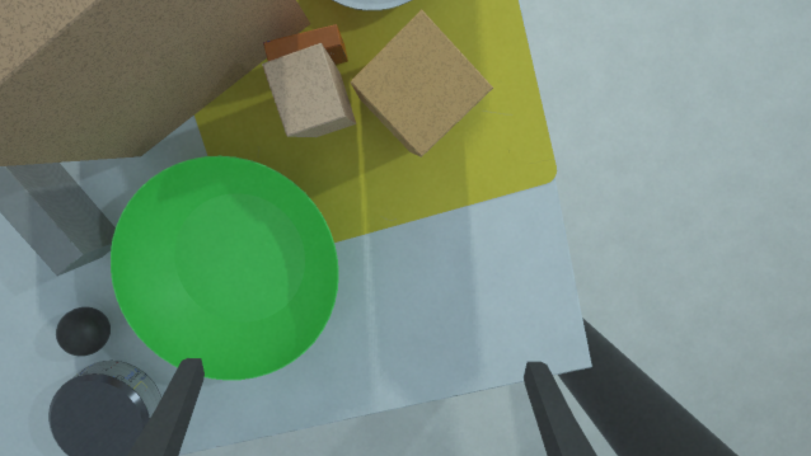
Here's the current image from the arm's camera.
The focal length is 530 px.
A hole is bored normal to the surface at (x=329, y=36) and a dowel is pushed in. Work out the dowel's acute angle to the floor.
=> About 90 degrees.
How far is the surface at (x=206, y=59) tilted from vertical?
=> About 0 degrees.
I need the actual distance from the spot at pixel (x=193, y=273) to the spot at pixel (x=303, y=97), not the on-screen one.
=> About 214 millimeters.
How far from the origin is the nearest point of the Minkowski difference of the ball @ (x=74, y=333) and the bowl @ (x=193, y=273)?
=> About 39 millimeters.
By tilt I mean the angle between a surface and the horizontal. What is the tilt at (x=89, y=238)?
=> About 90 degrees.
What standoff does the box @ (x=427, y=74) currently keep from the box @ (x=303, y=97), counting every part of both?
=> About 8 millimeters.
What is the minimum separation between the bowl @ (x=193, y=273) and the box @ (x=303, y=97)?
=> About 32 millimeters.
